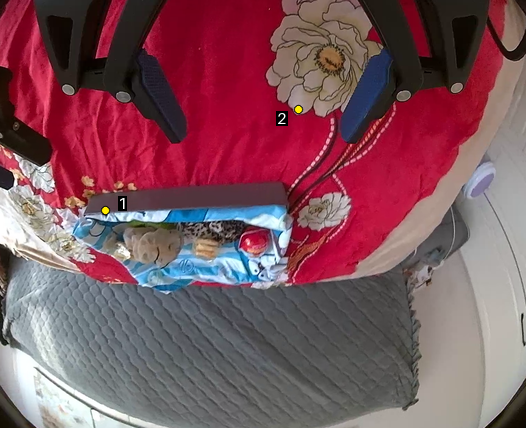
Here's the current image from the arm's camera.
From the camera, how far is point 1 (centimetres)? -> 23.5 centimetres
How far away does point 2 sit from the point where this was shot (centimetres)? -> 19.3 centimetres
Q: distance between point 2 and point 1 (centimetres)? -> 27.6 centimetres
